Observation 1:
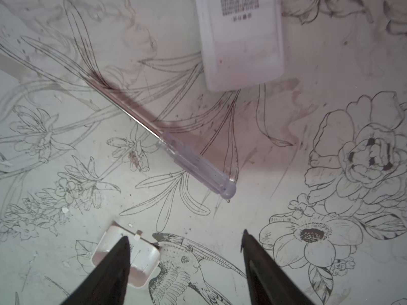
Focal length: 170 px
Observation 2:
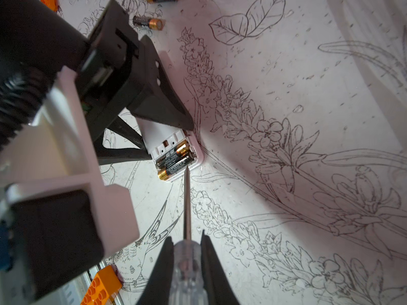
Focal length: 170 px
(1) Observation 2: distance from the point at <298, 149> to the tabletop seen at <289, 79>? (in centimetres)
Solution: Just about 5.1cm.
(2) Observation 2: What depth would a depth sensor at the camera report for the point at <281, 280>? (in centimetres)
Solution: The point at <281, 280> sits about 14.2cm away.
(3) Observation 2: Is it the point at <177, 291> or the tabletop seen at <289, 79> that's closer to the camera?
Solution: The point at <177, 291> is the nearer one.
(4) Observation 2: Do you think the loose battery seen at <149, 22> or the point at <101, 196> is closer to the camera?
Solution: The point at <101, 196> is closer to the camera.
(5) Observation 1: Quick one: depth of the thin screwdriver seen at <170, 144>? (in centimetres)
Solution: 14.2cm or so.
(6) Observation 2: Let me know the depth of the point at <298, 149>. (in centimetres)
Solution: Its depth is about 13.7cm.
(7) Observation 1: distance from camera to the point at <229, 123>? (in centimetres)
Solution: About 14.4cm.
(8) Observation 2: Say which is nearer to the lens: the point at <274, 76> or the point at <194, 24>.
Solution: The point at <274, 76>.
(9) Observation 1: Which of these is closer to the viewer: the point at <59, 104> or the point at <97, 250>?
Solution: It looks like the point at <59, 104> is nearer.
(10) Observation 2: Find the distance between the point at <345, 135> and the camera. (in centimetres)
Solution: Maybe 12.7cm.
